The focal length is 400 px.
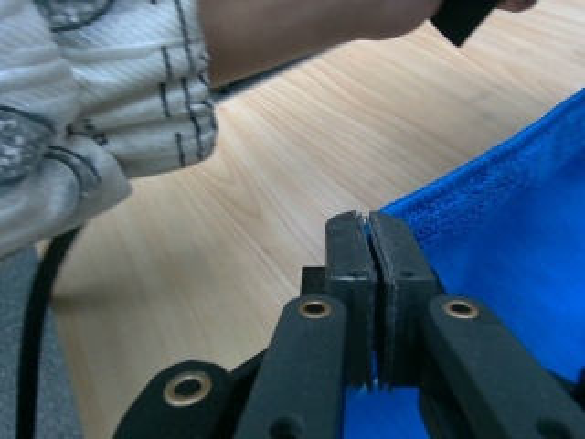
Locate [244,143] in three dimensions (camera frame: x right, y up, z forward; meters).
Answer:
(-0.036, 0.058, 0.307)

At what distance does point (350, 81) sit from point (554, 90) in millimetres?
158

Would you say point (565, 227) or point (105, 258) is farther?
point (105, 258)

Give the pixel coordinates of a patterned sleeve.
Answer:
(42, 117)

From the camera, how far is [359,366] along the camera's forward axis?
0.257ft

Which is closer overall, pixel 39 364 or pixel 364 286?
pixel 364 286

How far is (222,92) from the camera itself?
1.193 ft

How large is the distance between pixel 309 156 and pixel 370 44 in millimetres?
161

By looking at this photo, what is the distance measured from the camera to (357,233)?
9.4 centimetres

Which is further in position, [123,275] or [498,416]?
[123,275]

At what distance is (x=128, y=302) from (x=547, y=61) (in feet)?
1.157

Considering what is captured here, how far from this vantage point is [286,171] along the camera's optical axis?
0.910ft

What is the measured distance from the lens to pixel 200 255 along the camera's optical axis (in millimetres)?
243

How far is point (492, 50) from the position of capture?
0.326m

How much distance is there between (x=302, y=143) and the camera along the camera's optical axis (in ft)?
0.964

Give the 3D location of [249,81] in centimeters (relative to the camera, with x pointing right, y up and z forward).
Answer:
(-3.8, 12.6, 36.7)

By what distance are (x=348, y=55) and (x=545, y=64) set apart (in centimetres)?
16.6

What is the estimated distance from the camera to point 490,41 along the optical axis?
336 mm
